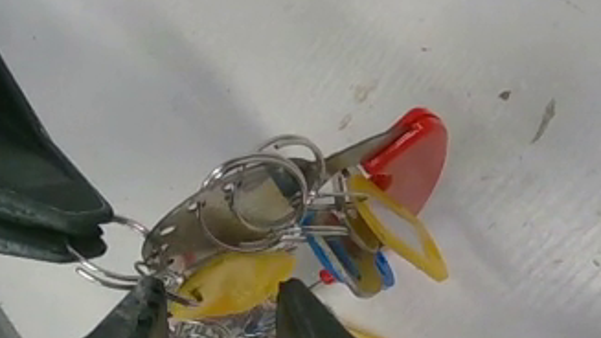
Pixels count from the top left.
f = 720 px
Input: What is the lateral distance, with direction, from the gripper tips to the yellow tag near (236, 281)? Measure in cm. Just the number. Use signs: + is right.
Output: 0.3
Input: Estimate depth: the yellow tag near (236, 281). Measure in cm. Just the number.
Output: 17.4
